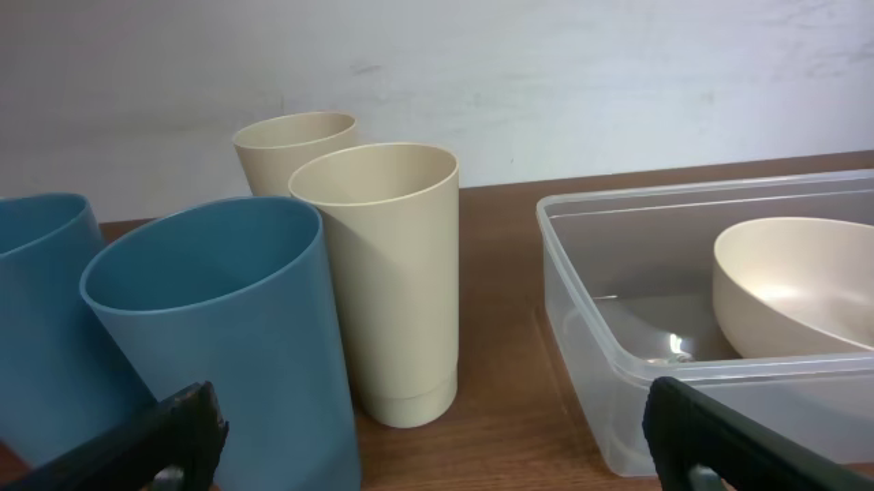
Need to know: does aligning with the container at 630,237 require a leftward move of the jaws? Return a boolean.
false
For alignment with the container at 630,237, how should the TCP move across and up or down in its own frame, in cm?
right: 15.6, down: 8.1
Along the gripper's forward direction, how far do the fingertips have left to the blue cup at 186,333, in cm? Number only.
5.9
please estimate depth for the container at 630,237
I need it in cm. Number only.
36.2
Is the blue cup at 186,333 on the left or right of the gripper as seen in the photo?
left
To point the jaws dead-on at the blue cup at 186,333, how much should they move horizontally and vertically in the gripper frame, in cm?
left: 9.1, down: 2.7
